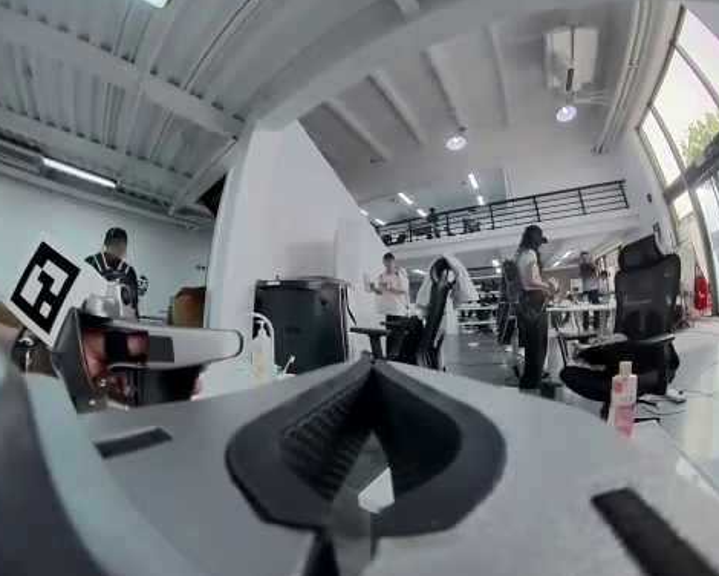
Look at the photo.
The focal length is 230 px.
**Question:** how far away is the point at (296, 129) from the camera in this shot
**Answer:** About 2.94m

**Question:** how far away is the point at (185, 92) from the camera in this shot
**Answer:** About 1.31m

**Question:** how far away is the point at (439, 57) from the camera in this shot
**Answer:** About 3.15m

**Question:** how far away is the point at (349, 169) from the camera in this shot
**Answer:** About 7.14m

**Question:** how far away is the point at (400, 350) from the camera in this shot
**Answer:** About 1.41m

**Question:** how far away is the point at (528, 308) from the camera in this shot
**Answer:** About 1.82m

**Question:** What distance is the point at (277, 238) from the camera at?
**Answer:** About 2.64m

